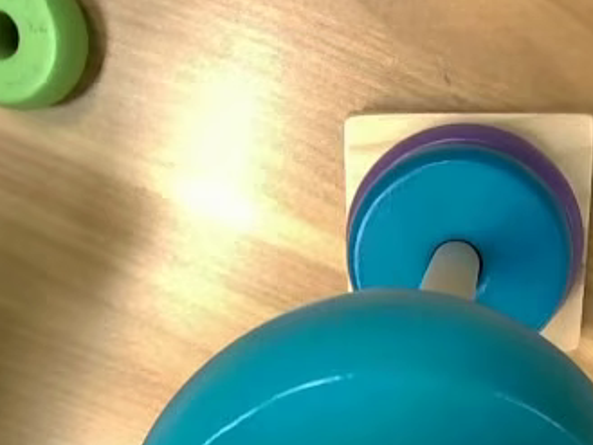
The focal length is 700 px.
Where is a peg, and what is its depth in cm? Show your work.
Position in the image: (447, 272)
Edge pixels: (430, 263), (479, 274)
Span in pixels = sqrt((479 - 430)^2 + (274 - 263)^2) = 50 px
True span ≈ 1.3 cm
Distance from the camera = focal length * true span / span in pixels = 700 * 1.3 / 50 = 18.2 cm
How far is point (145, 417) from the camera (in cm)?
31.2
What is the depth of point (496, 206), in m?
0.20
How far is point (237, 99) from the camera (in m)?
0.26
